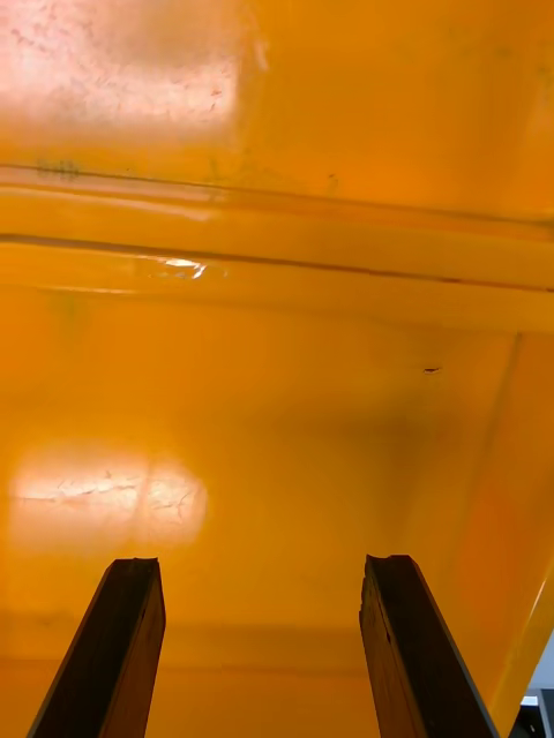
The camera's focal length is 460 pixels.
<question>Can you tell how much farther the camera is from the spot at (311, 486) than from the spot at (223, 288)? Reply in plain English.</question>
<answer>About 4.2 inches.</answer>
<question>please estimate depth for the spot at (152, 257)
Reply in plain English.</question>
<answer>The depth is 5.8 inches.</answer>
<question>does the spot at (109, 35) sit closer to the lens than the spot at (106, 277) does</question>
<answer>no</answer>
<question>Guess how far the spot at (330, 209) is from the lens. Reply in plain English.</question>
<answer>Depth: 7.9 inches.</answer>
<question>what depth is the spot at (209, 132) at
Reply in plain English.</question>
<answer>About 7.5 inches from the camera.</answer>
<question>I'd like to know the distance between the spot at (109, 35) and the spot at (223, 288). Reply in plain English.</question>
<answer>It's about 4.7 inches.</answer>
<question>I'd like to know the distance between the spot at (152, 257) and the spot at (209, 132). Reply in plain English.</question>
<answer>It's about 3.1 inches.</answer>
